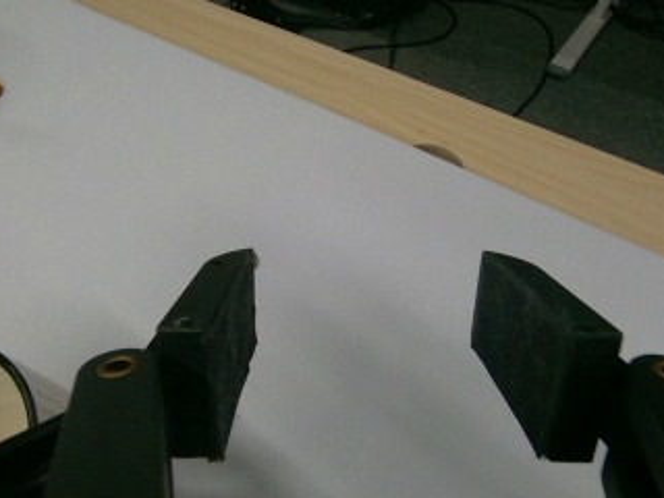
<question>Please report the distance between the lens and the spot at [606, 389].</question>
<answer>I'd say 0.070 m.</answer>
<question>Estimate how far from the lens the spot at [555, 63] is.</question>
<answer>Roughly 1.470 m from the viewpoint.</answer>
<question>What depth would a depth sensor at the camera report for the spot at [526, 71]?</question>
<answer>The camera is 1.493 m from the spot at [526, 71].</answer>
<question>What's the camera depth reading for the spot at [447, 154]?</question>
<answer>It's 0.330 m away.</answer>
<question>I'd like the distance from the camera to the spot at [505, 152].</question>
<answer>About 0.331 m from the camera.</answer>
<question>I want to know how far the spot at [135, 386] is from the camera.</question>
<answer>0.062 m from the camera.</answer>
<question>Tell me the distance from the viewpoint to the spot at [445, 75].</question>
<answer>1.491 m, roughly.</answer>
